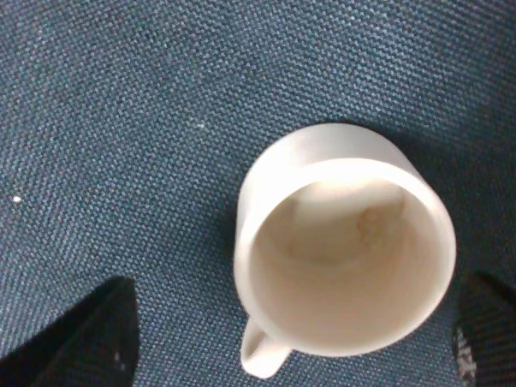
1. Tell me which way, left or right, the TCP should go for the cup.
Confirmed: right.
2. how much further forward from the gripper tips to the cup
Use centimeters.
That'd be 3.8 centimeters.
